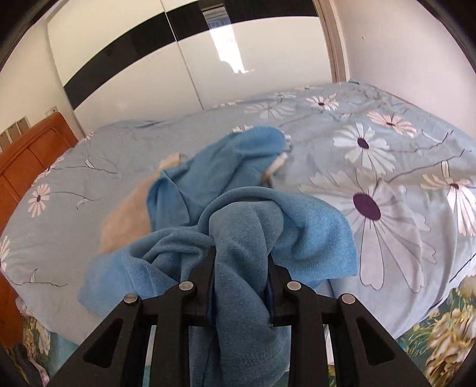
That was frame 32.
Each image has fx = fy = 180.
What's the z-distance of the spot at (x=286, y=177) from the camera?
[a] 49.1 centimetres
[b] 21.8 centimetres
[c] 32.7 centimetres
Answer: [c]
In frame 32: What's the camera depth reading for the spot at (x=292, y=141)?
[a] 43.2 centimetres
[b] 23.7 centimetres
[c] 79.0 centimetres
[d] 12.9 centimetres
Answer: [a]
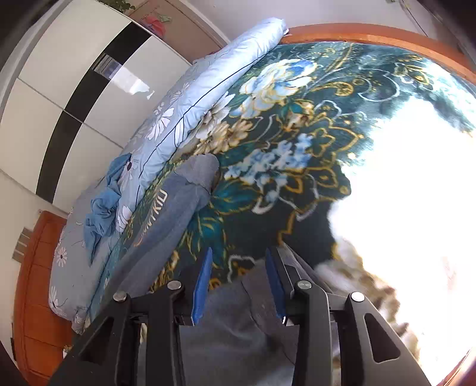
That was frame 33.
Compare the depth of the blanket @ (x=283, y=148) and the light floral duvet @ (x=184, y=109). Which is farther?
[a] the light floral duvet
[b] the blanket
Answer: [a]
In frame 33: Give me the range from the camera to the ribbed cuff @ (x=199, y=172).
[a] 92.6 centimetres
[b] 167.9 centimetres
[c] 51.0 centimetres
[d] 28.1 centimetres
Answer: [d]
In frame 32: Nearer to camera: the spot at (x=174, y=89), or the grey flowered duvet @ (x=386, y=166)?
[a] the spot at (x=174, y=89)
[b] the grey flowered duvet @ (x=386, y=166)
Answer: [b]
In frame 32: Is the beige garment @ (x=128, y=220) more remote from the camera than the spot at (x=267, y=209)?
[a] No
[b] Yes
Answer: [b]
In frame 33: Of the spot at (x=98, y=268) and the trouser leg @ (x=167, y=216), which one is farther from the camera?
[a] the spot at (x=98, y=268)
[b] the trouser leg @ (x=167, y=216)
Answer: [a]
